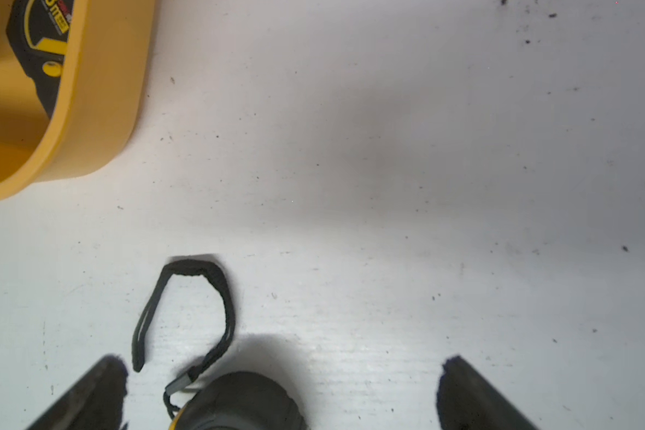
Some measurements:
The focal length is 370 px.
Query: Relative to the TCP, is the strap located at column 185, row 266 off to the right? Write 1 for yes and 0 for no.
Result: 0
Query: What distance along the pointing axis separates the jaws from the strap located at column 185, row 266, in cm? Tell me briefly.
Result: Approx. 8.9 cm.
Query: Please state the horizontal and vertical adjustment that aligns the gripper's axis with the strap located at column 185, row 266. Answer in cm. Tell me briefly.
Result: Shift 4.8 cm left and 4.3 cm down.
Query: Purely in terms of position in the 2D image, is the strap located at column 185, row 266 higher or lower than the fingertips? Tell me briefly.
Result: The strap located at column 185, row 266 is higher in the 2D image.
